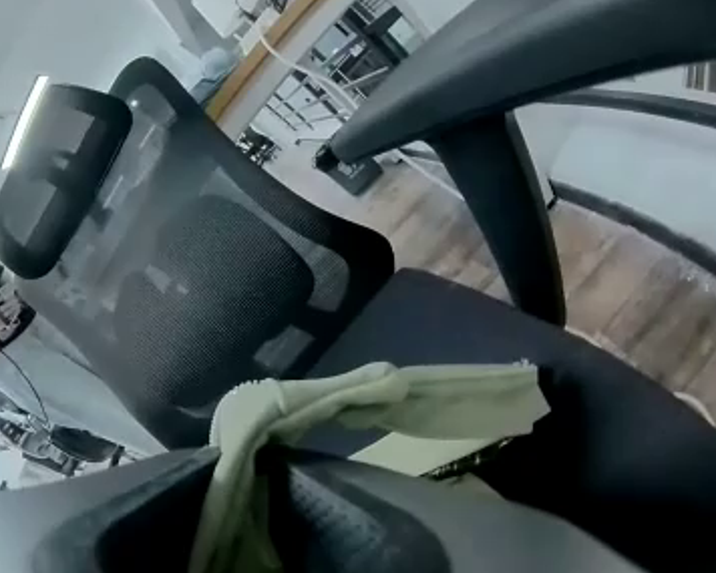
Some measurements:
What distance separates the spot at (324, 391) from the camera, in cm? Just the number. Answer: 9.9
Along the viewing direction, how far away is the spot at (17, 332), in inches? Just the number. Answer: 21.5
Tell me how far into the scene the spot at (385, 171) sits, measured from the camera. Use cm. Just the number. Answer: 162.0
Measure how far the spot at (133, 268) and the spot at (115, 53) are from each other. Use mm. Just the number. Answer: 4581
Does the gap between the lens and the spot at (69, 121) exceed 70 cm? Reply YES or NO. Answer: NO
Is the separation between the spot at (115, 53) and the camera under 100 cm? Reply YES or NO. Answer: NO
